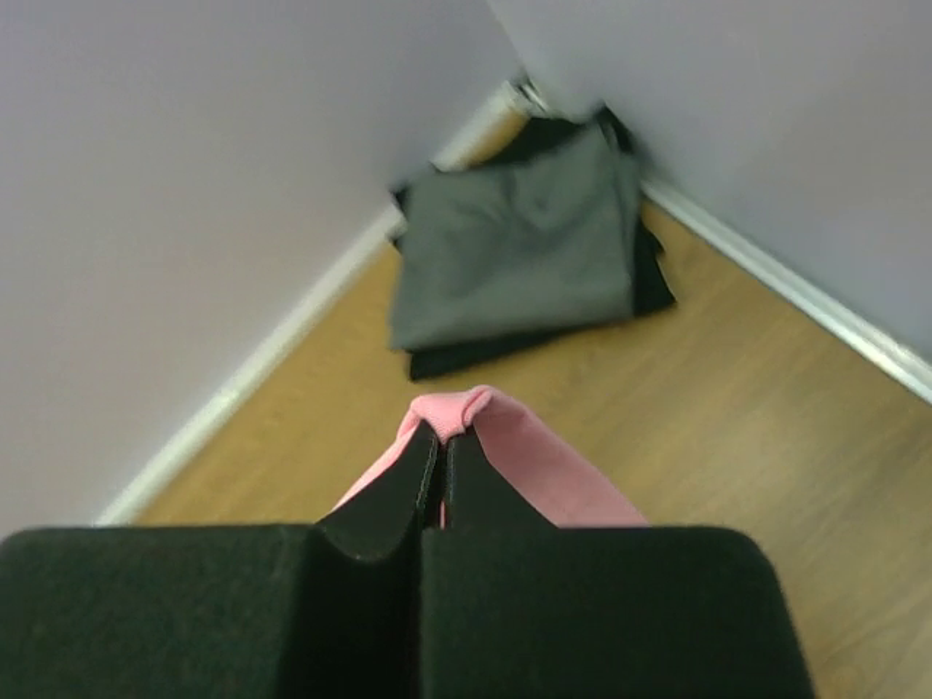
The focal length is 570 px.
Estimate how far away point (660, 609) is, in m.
0.031
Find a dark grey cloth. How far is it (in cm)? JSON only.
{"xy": [516, 248], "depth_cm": 52.8}
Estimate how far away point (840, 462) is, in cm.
41.1
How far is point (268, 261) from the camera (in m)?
0.655
